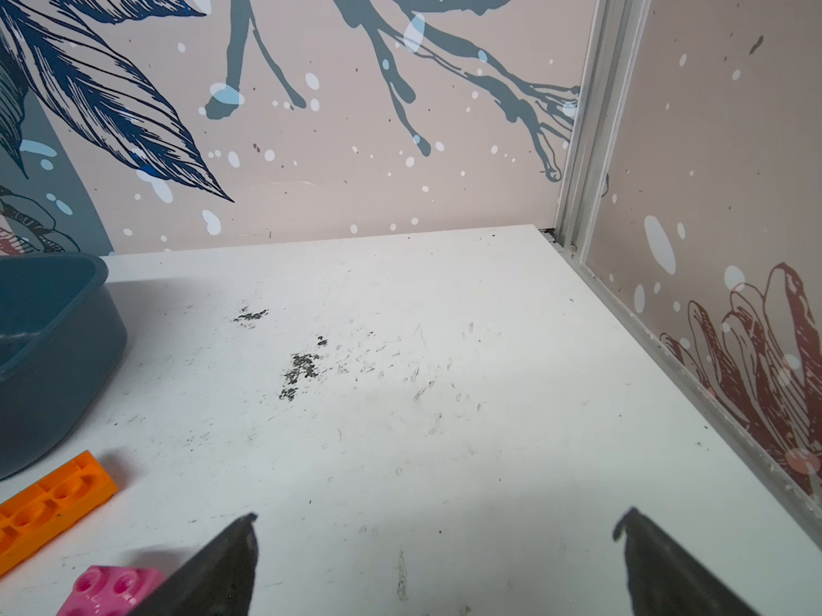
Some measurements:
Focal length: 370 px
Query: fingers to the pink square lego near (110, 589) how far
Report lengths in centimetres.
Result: 16.3
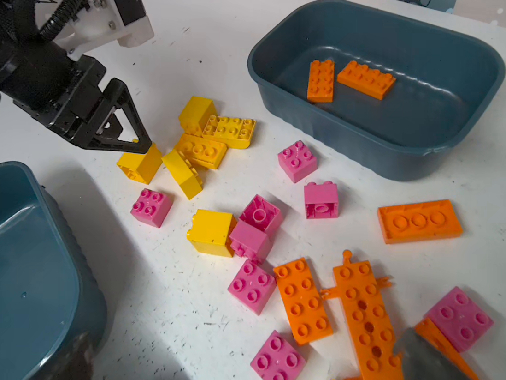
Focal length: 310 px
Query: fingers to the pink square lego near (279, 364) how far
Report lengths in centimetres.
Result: 17.3
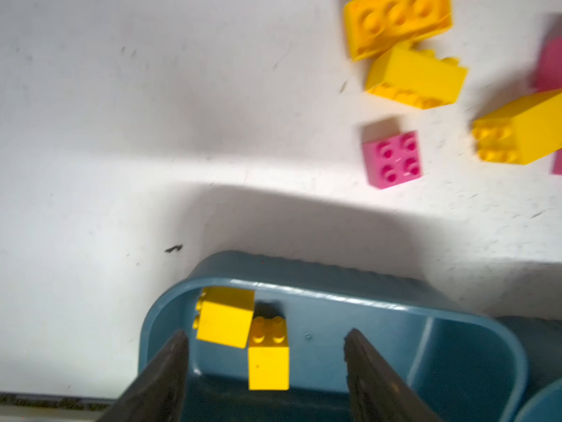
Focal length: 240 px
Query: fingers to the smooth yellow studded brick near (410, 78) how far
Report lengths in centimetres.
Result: 16.0
